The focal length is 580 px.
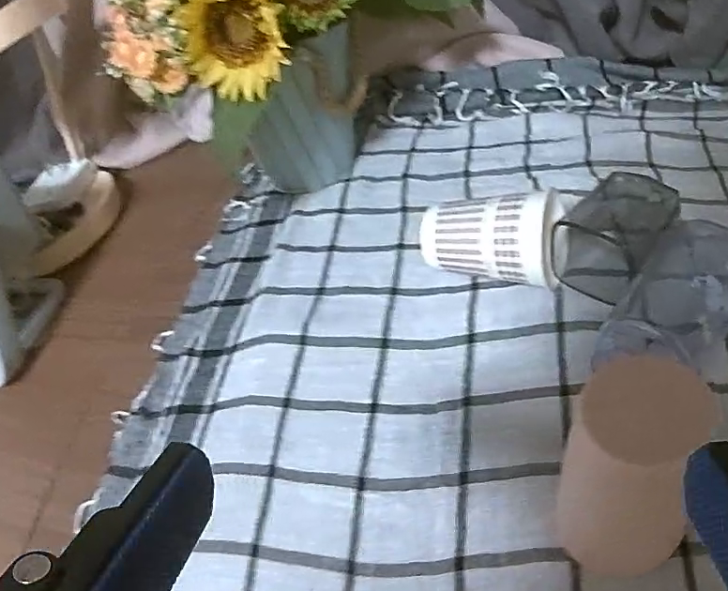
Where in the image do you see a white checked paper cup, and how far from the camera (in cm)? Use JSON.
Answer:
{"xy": [492, 238], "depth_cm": 38.3}

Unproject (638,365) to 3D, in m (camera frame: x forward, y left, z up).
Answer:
(0.219, -0.113, -0.030)

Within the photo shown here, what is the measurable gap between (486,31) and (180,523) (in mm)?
662

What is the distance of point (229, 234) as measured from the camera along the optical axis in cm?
55.4

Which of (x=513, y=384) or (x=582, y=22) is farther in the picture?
(x=582, y=22)

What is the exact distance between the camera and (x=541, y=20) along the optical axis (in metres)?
0.61

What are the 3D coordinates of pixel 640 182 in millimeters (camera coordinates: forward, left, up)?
(383, -201, 84)

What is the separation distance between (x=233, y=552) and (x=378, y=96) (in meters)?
0.51

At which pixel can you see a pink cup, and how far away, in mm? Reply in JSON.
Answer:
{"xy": [633, 473], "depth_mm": 192}

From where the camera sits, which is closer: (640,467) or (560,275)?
(640,467)

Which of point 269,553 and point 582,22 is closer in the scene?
point 269,553

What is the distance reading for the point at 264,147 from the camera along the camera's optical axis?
1.776 feet

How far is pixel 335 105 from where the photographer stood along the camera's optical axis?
518mm

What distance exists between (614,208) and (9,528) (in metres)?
0.51

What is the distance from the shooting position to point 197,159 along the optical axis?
712 millimetres

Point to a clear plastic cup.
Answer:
(680,295)

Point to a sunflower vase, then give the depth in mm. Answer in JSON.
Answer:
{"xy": [295, 98], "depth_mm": 492}

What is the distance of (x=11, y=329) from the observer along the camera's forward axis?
18.31 inches

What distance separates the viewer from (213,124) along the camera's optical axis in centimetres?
47.4

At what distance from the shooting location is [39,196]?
0.63 m

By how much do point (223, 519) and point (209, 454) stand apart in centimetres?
5.2

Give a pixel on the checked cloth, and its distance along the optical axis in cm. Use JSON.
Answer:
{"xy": [408, 379], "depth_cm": 37.7}

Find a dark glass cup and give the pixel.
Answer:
[614, 229]
